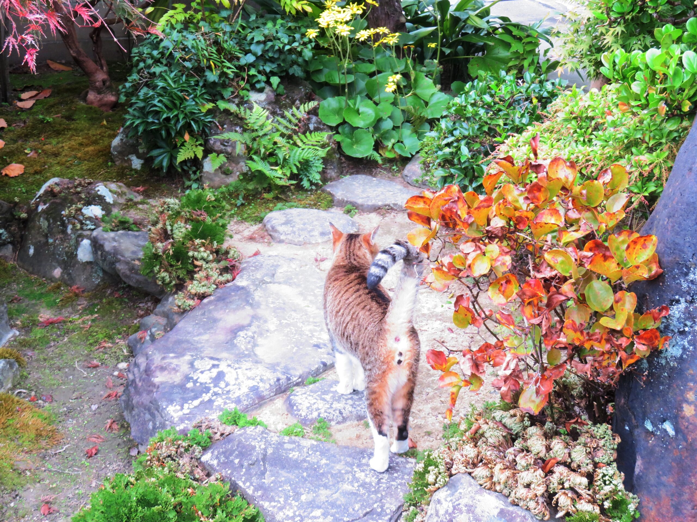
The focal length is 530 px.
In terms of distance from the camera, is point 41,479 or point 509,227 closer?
point 509,227

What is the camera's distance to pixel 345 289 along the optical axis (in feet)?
11.1

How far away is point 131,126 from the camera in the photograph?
23.4 ft

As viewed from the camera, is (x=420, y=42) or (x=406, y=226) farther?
(x=420, y=42)

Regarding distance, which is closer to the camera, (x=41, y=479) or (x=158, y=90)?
(x=41, y=479)

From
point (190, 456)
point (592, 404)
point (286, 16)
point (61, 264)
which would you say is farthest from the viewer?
point (286, 16)

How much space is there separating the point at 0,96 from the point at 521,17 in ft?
30.3

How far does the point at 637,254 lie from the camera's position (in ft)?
6.08

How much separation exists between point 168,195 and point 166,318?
7.96ft

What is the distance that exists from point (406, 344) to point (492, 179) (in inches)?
38.5

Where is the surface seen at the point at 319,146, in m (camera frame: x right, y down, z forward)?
(-0.39, -1.56, 7.19)

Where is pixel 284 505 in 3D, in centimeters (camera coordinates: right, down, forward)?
(-34, 128, 278)

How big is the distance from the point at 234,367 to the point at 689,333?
115 inches

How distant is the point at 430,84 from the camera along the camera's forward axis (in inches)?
299

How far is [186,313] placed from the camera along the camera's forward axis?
4.66 meters

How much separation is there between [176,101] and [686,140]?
19.2ft

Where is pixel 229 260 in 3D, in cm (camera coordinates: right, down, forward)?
(-116, -1, 516)

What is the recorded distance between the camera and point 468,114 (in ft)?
17.4

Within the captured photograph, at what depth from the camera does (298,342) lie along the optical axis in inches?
168

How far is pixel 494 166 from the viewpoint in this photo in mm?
3893

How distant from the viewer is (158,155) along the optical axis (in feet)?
22.6

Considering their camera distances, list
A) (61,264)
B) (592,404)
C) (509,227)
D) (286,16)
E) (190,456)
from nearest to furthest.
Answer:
(509,227) < (592,404) < (190,456) < (61,264) < (286,16)

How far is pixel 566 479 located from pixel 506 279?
0.87 meters
